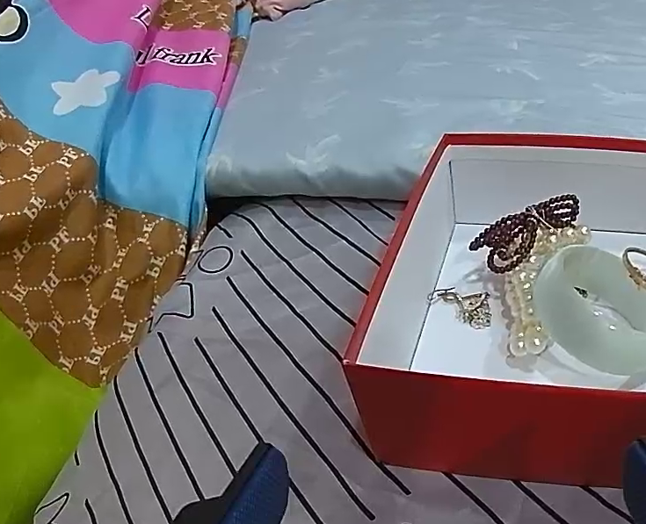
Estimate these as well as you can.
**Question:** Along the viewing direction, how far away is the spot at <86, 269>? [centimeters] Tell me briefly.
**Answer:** The depth of the spot at <86, 269> is 39.2 cm.

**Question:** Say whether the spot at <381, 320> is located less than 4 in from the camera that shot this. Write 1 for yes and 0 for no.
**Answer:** 0

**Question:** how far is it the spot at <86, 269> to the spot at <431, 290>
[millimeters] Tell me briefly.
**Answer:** From the spot at <86, 269> to the spot at <431, 290> it is 265 mm.

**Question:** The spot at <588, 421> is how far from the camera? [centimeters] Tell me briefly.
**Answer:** Looking through the camera, the spot at <588, 421> is about 15.6 cm away.

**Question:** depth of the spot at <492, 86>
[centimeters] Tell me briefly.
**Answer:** The camera sees the spot at <492, 86> at a depth of 41.8 cm.

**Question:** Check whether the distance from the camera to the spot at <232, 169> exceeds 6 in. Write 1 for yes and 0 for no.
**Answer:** 1

